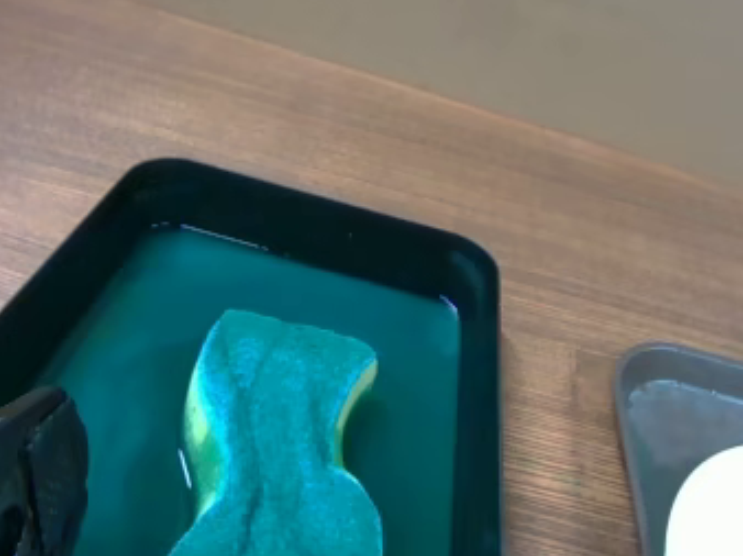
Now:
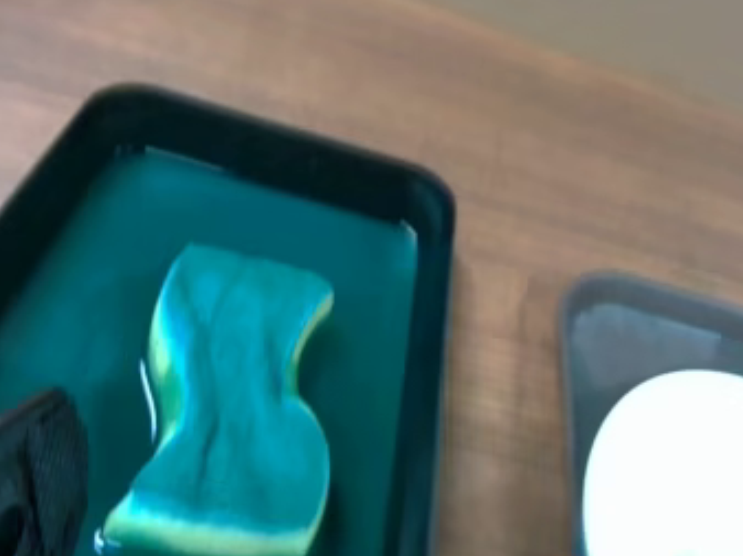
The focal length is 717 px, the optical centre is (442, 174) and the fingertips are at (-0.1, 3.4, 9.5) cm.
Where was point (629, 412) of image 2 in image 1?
[700, 488]
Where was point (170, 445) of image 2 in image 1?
[210, 512]
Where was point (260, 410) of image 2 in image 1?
[307, 476]
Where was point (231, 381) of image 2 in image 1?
[275, 446]
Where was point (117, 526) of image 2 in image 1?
out of view
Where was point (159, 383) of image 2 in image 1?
[196, 451]
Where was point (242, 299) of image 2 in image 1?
[285, 362]
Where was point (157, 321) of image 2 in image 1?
[194, 387]
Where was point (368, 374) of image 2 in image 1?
[412, 458]
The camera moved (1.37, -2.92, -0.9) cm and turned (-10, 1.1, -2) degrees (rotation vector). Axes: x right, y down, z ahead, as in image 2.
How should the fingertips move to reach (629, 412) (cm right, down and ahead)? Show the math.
Same point in image 1: (700, 488)
Lens distortion: small
Without the rotation = (700, 488) rotated by (10, -1.1, 2) degrees = (662, 354)
Parallax in y = 354 - 412 = -58 px
Pixels from centre = 354 - 174 = 180 px
Depth = (focal length · move down - pixels from centre · move ahead) / parallax = (717 · (-2.92) - 180 · (-0.9)) / (-58) = (-2093.64 - (-162)) / (-58) = -1931.64 / (-58) = 33.3 cm
Right of the camera = (x - centre x) · depth / focal length = (629 - 442) · 33.3 / 717 = 8.7 cm
Down from the camera = (y - centre y) · depth / focal length = (412 - 174) · 33.3 / 717 = 11.1 cm
Offset = (right, down, depth) - fingertips = (8.7, 11.1, 33.3) - (-0.1, 3.4, 9.5) = (8.8, 7.7, 23.8) cm
Is that point where the fingertips would close? no
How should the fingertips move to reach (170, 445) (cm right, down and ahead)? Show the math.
Same point in image 1: (210, 512)
Lens distortion: small
Without the rotation = (210, 512) rotated by (10, -1.1, 2) degrees = (201, 363)
Parallax in y = 363 - 445 = -82 px
Pixels from centre = 363 - 174 = 189 px
Depth = (focal length · move down - pixels from centre · move ahead) / parallax = (717 · (-2.92) - 189 · (-0.9)) / (-82) = (-2093.64 - (-170.1)) / (-82) = -1923.54 / (-82) = 23.5 cm
Right of the camera = (x - centre x) · depth / focal length = (170 - 442) · 23.5 / 717 = -8.9 cm
Down from the camera = (y - centre y) · depth / focal length = (445 - 174) · 23.5 / 717 = 8.9 cm
Offset = (right, down, depth) - fingertips = (-8.9, 8.9, 23.5) - (-0.1, 3.4, 9.5) = (-8.8, 5.5, 14.0) cm
Is that point where the fingertips would close? no
